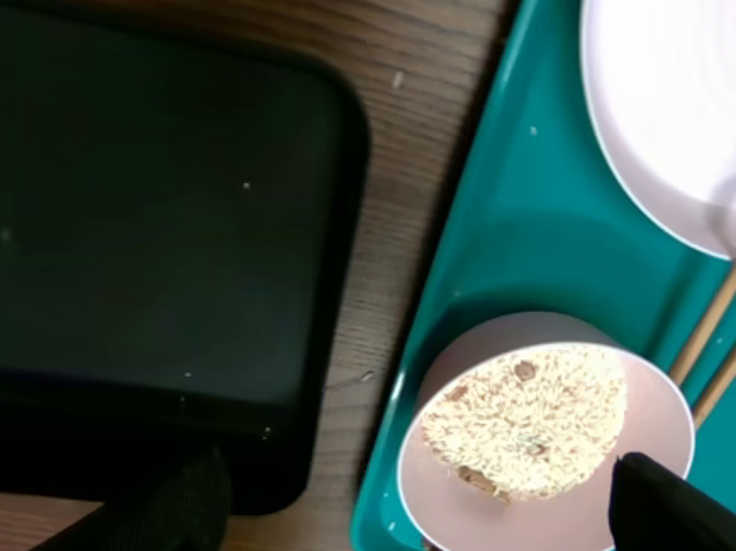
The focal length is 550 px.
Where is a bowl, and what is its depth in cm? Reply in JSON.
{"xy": [528, 534], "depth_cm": 25.3}
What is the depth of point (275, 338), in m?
0.239
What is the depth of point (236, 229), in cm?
21.6
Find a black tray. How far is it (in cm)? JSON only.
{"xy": [124, 160], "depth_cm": 20.2}
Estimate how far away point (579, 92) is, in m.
0.202
